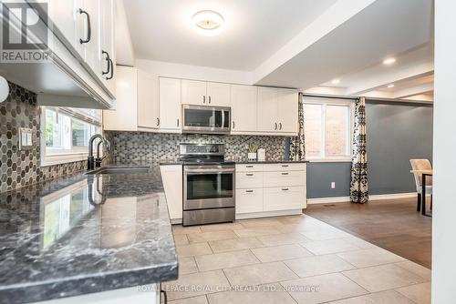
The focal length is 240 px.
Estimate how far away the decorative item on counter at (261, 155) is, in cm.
418.8
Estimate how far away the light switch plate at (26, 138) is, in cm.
124.8
